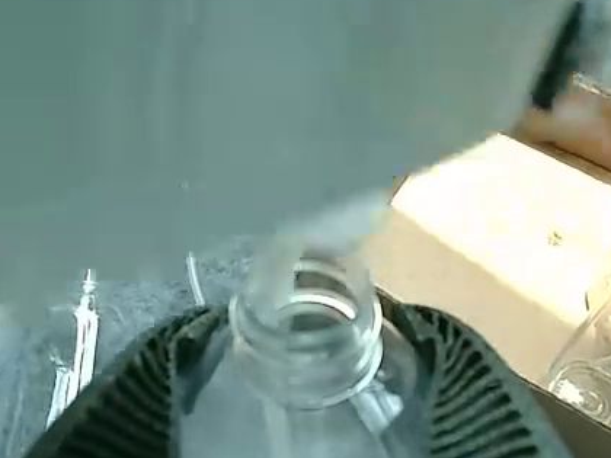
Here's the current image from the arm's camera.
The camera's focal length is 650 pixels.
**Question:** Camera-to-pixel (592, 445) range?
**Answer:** 0.215 m

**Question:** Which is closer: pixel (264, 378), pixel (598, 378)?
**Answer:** pixel (264, 378)

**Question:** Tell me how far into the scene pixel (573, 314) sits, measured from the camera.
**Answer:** 0.268 m

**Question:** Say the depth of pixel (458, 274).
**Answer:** 0.277 m

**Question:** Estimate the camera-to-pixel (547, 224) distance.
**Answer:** 0.295 m

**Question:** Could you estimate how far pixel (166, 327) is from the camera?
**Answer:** 0.111 m

